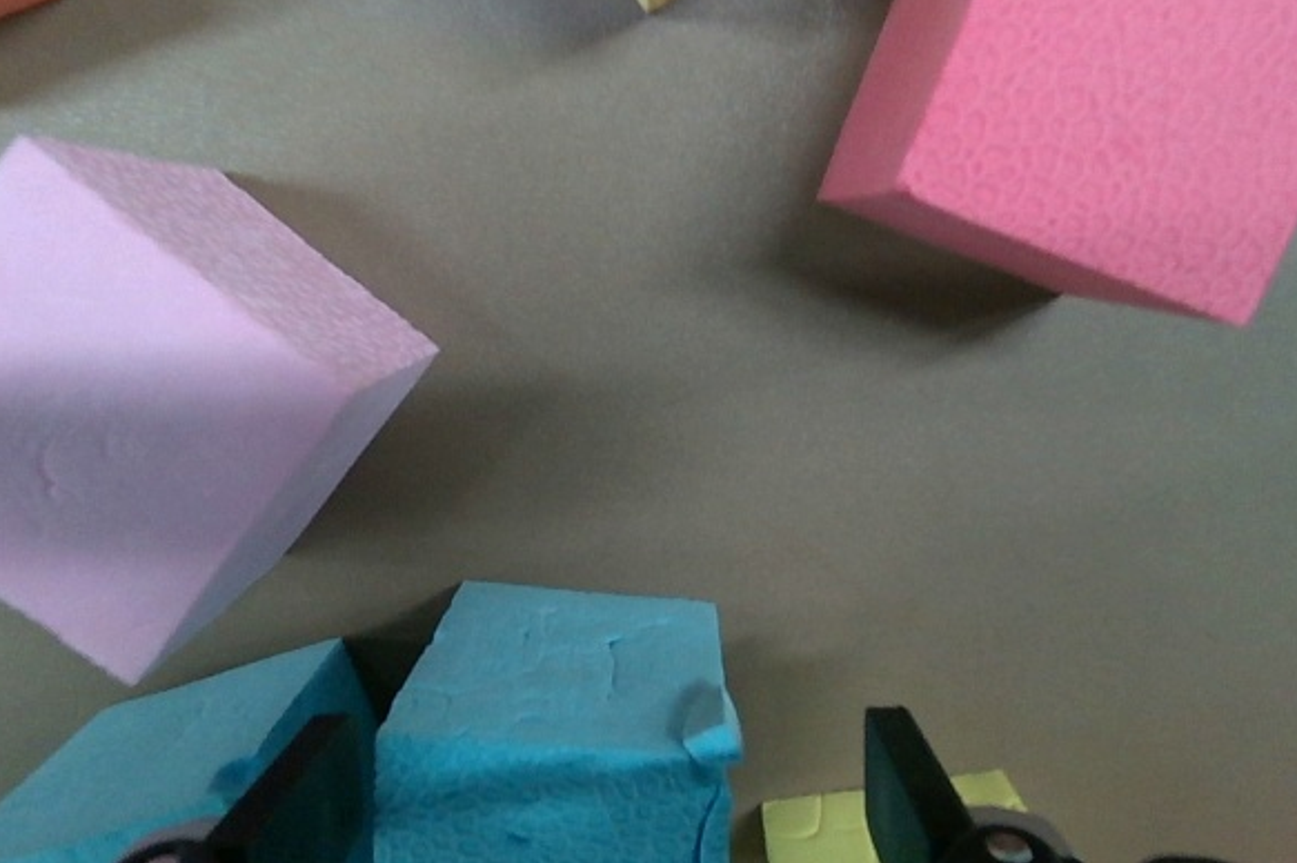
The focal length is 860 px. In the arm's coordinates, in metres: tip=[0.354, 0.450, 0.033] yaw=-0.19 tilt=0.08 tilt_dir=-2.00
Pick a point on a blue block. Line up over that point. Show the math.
Blue block: pixel (557, 741)
Going straight down, the gripper lands at: (613, 721)
Gap right in the image ≈ -0.008 m
Gap up in the image ≈ 0.010 m (measured parallel to the ground, though from here the point appears below the landing spot)
Image right, in the arm's axes = (cos(yaw), sin(yaw)) = (cos(-0.19), sin(-0.19)) = (0.982, -0.189)
Image up, in the arm's axes = (-sin(yaw), cos(yaw)) = (0.189, 0.982)
Move = gap right × image right + gap up × image up = -0.008 × (0.982, -0.189) + 0.010 × (0.189, 0.982) = (-0.006, 0.011) m
Target = tip + move = (0.354, 0.450) + (-0.006, 0.011) = (0.348, 0.461) m
Distance to move = √((-0.006)² + 0.011²) = 0.013 m
Lined up already (within 0.02 m)? 0.013 < 0.02, so yes
